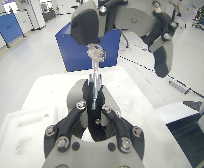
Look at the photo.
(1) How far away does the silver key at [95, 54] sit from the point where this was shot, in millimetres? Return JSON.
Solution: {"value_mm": 142}
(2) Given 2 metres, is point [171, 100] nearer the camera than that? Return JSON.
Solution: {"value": true}
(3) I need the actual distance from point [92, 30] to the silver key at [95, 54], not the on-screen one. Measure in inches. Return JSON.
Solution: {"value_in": 1.4}
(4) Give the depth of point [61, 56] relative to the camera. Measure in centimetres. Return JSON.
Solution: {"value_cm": 208.4}
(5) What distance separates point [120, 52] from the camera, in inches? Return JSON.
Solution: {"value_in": 88.6}
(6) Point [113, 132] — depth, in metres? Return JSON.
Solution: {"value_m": 0.072}
